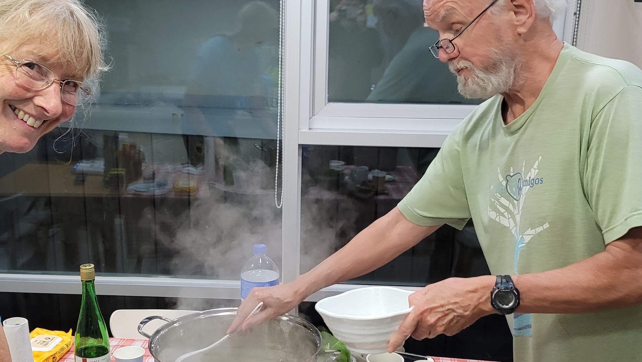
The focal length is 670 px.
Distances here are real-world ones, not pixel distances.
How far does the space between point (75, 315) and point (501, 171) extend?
2569 millimetres

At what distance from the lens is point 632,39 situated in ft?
8.35

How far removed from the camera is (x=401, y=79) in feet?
9.72

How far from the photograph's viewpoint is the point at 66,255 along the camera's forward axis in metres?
3.36

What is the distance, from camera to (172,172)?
3162mm

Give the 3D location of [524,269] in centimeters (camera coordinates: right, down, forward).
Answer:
(43, 19, 144)

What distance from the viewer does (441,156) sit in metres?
1.76

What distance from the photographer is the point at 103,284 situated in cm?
298

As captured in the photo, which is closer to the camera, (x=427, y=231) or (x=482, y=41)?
(x=482, y=41)

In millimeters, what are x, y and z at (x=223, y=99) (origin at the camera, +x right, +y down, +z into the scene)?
(-448, -372, 3064)

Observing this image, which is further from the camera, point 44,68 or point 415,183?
point 415,183

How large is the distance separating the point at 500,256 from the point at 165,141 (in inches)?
78.9

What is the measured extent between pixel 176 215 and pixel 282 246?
0.62 meters

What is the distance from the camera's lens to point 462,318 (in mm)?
1359

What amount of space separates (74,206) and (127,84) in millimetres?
712

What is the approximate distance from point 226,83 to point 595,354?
2097 mm

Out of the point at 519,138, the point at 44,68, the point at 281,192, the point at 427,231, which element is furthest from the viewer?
the point at 281,192

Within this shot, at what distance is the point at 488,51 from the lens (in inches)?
58.6

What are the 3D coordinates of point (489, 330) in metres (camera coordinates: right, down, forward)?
(0.80, 0.72, 3.21)

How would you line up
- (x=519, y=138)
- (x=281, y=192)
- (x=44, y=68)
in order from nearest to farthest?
(x=44, y=68) < (x=519, y=138) < (x=281, y=192)

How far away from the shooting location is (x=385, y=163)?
3.04 metres

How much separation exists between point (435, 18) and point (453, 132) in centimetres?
30
